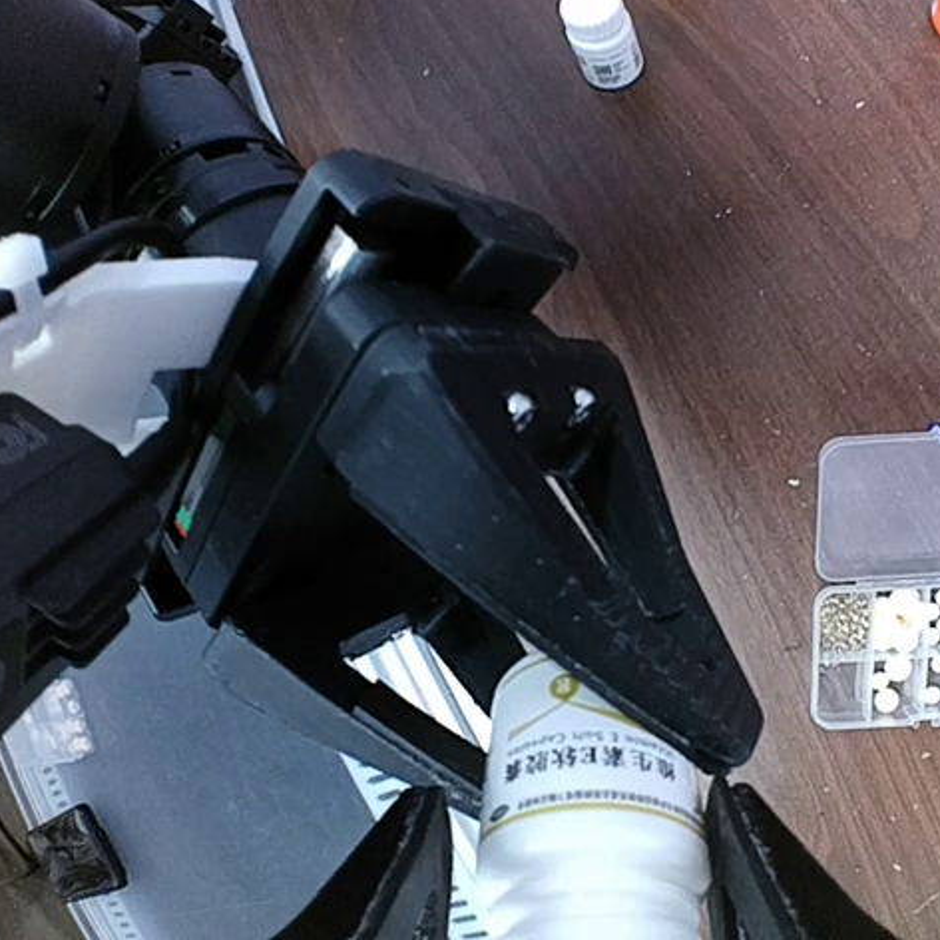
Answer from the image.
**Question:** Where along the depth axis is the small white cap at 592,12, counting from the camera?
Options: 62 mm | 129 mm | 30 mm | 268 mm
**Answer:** 268 mm

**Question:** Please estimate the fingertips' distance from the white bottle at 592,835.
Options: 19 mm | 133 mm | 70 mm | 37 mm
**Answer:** 19 mm

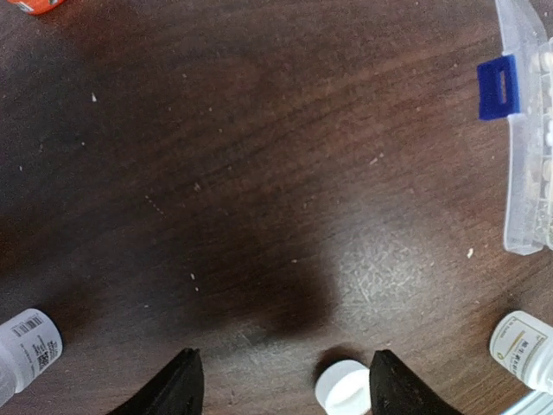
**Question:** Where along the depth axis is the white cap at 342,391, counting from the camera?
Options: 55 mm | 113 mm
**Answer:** 113 mm

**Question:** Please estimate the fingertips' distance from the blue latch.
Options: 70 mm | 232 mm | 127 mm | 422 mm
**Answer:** 127 mm

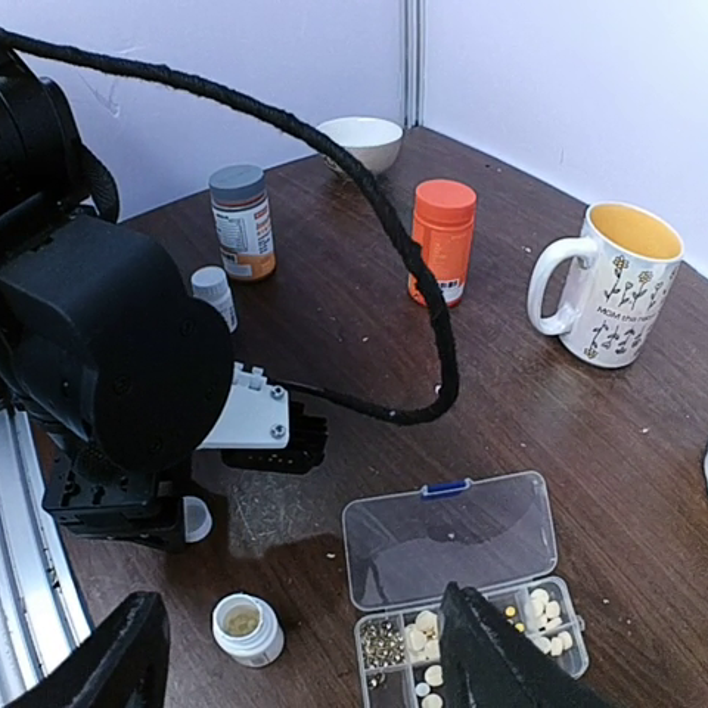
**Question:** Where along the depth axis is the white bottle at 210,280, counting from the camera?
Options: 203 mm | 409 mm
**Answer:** 409 mm

